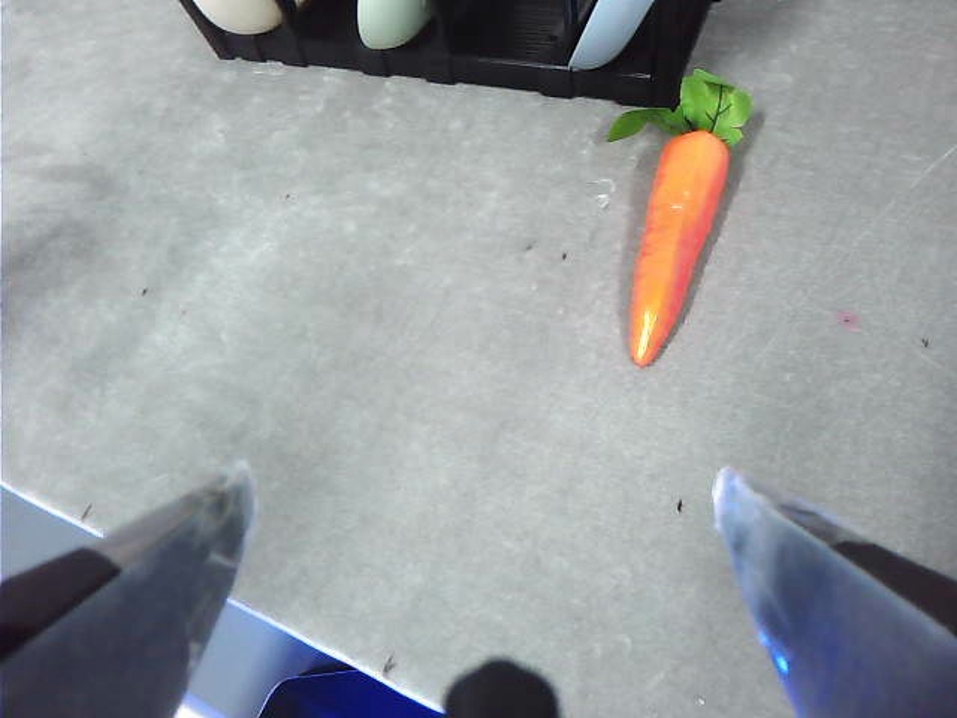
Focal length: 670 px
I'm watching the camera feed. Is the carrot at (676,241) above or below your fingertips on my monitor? Above.
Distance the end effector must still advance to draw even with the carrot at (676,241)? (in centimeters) 24.9 centimeters.
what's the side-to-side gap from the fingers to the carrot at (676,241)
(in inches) 4.0 inches right.
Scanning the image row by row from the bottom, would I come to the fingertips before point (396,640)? No.
